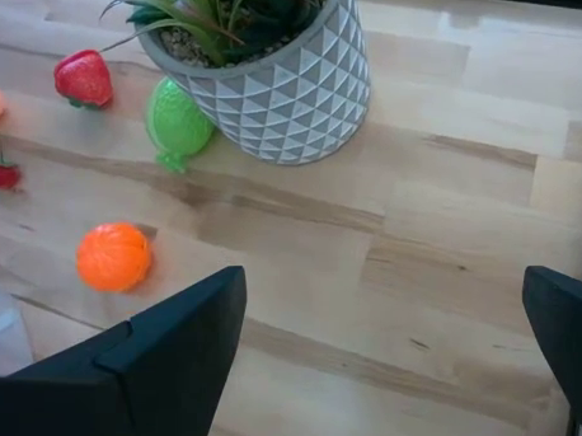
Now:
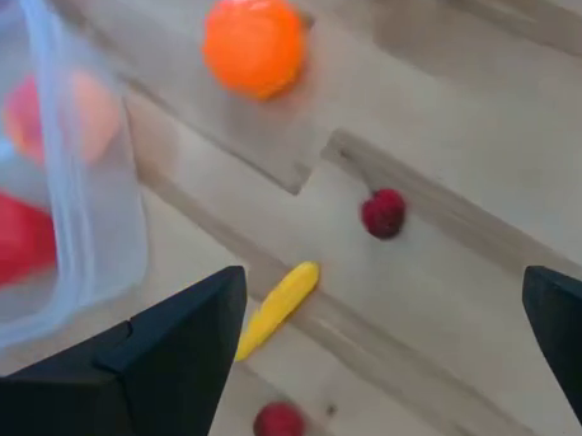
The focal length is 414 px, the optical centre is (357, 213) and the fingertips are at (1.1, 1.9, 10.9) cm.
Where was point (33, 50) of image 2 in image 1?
out of view
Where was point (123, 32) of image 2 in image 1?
[19, 264]
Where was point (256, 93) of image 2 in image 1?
[117, 290]
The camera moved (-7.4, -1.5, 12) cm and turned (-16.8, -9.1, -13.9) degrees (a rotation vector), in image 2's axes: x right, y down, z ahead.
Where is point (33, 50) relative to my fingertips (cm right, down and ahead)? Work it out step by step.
In image 1: out of view, so can't triangulate
Depth by eye ~ 17.8 cm
Right of the camera ~ -14.1 cm
Down from the camera ~ -7.1 cm
Offset = (right, down, depth) - fingertips = (-14.1, -7.1, 17.8) - (1.1, 1.9, 10.9) = (-15.2, -9.0, 6.9) cm
Is that point where the fingertips would close? no
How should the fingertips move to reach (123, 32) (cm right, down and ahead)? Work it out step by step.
In image 1: (19, 264)
Lens distortion: small
With the camera's turn undone = (19, 264) rotated by (16.8, 9.1, 13.9) degrees = (120, 74)
Shift in y = 74 - 32 = 42 px
Pixels from centre = 74 - 213 = -139 px
Depth = (focal length * move down - pixels from centre * move ahead) / shift = (414 * (-1.5) - (-139) * 12) / 42 = (-621 - (-1668)) / 42 = 1047 / 42 = 24.9 cm
Right of the camera ~ -14.2 cm
Down from the camera ~ -11.1 cm
Offset = (right, down, depth) - fingertips = (-14.2, -11.1, 24.9) - (1.1, 1.9, 10.9) = (-15.3, -13.0, 14.0) cm
Is that point where the fingertips would close? no
